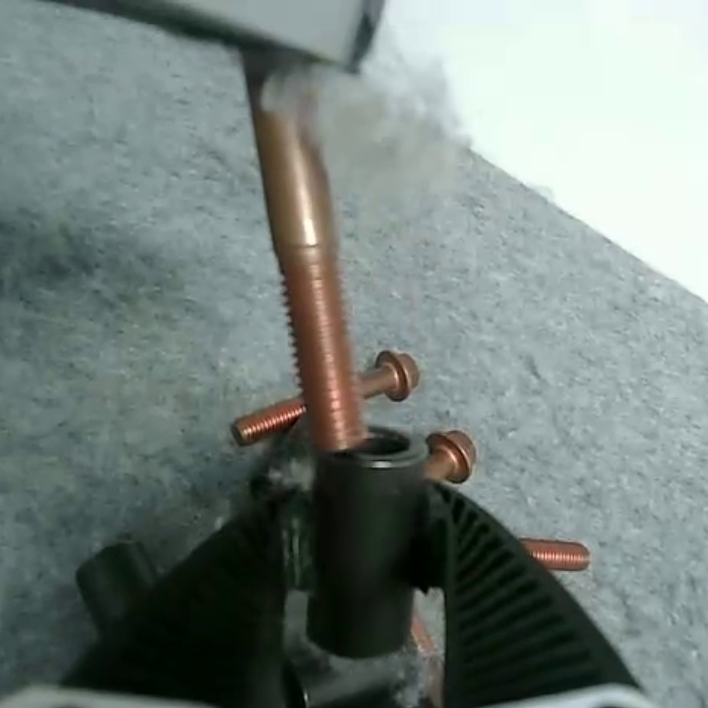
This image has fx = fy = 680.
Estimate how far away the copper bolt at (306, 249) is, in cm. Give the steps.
True size ≈ 5.6 cm
Edge pixels: (283, 108), (340, 450)
Apparent size = √((340 − 283)² + (450 − 108)²) = 347 px
Depth = focal length × true size ÷ apparent size = 680 × 5.6 ÷ 347 = 11.0 cm
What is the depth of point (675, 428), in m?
0.322
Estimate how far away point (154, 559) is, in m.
0.191
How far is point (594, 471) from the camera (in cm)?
28.0
